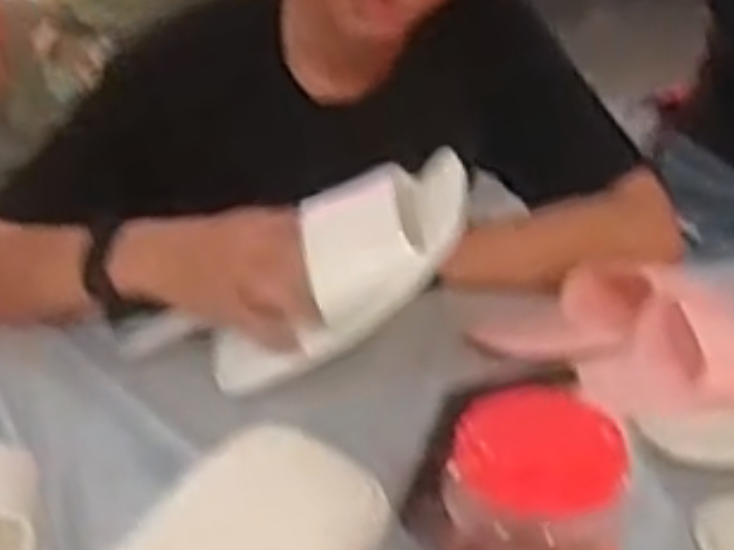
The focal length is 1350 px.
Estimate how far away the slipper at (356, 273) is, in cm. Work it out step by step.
Edge pixels: (214, 369), (465, 168)
Physical size parallel to the image plane ≈ 22.0 cm
Apparent size = sqrt((465 - 214)^2 + (369 - 168)^2) = 322 px
Distance from the camera = focal length * physical size / apparent size = 1350 * 22.0 / 322 = 92.2 cm
